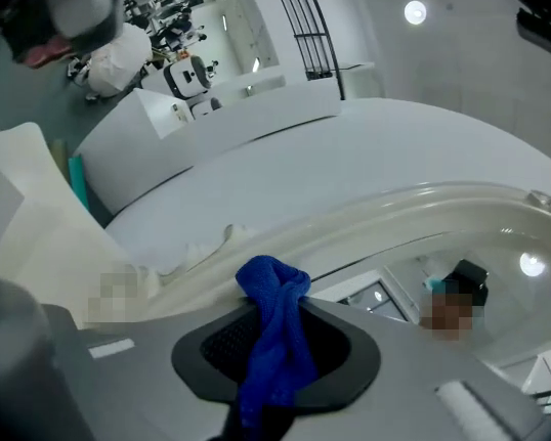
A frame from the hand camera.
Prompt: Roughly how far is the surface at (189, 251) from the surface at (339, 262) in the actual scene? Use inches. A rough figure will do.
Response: ~6 in

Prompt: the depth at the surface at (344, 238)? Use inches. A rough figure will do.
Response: ~5 in

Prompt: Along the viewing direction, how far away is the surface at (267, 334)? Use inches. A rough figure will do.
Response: ~3 in

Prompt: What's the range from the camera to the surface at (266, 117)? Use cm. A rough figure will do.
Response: ~79 cm

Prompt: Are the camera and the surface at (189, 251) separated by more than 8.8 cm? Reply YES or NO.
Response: YES

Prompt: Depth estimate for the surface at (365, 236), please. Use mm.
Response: ~115 mm

